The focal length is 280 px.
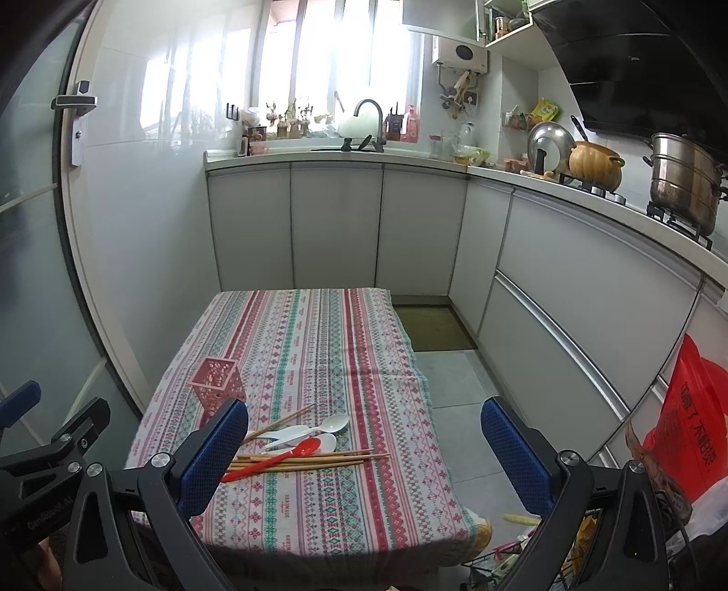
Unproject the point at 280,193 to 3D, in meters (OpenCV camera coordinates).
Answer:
(-0.379, -0.564, 1.119)

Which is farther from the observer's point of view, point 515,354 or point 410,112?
point 410,112

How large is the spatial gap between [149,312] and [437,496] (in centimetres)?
93.3

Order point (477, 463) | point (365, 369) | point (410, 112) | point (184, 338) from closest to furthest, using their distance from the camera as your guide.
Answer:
point (365, 369), point (477, 463), point (184, 338), point (410, 112)

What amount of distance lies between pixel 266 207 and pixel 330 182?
0.308 meters

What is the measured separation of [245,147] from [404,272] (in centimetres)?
115.4

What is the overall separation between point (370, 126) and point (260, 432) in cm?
152.4

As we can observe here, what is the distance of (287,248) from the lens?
1.266 meters

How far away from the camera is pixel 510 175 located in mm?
786

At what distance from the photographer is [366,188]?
3.776 ft

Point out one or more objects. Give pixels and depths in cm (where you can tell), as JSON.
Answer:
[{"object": "red spoon", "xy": [278, 459], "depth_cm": 41.0}, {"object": "red bag", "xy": [692, 428]}, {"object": "pink perforated square holder", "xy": [217, 384]}, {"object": "stove", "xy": [679, 222]}, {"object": "patterned tablecloth", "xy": [319, 500], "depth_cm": 37.1}]

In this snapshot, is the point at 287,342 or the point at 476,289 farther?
the point at 476,289

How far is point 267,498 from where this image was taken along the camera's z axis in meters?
0.361

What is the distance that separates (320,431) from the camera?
18.87 inches

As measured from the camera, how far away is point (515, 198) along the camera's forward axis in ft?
2.667

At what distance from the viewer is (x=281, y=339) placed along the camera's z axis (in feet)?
2.340

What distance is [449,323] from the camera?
1425 millimetres

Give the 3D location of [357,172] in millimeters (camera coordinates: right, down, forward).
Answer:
(-36, -645, 1109)
